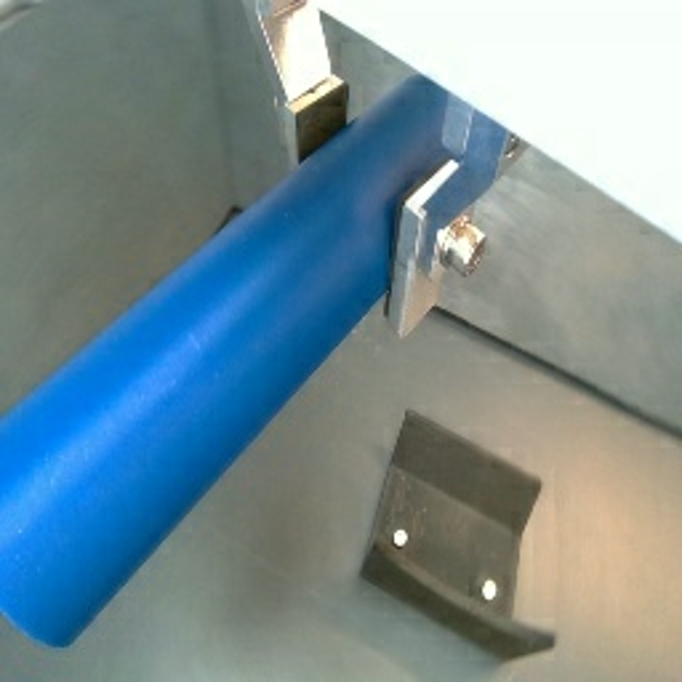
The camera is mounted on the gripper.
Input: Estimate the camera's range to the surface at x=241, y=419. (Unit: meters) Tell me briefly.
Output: The z-distance from the camera to the surface at x=241, y=419 is 0.108 meters.
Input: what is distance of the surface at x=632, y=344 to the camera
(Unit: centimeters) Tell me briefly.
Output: The surface at x=632, y=344 sits 41.4 centimeters from the camera.
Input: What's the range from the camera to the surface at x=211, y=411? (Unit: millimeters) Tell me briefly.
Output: The surface at x=211, y=411 sits 102 millimeters from the camera.
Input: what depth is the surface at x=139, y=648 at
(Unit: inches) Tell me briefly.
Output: The distance between the lens and the surface at x=139, y=648 is 11.8 inches.
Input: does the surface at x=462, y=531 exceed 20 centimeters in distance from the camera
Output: yes
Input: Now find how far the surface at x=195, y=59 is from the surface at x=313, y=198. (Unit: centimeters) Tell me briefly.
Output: The distance of the surface at x=313, y=198 from the surface at x=195, y=59 is about 41.6 centimeters.
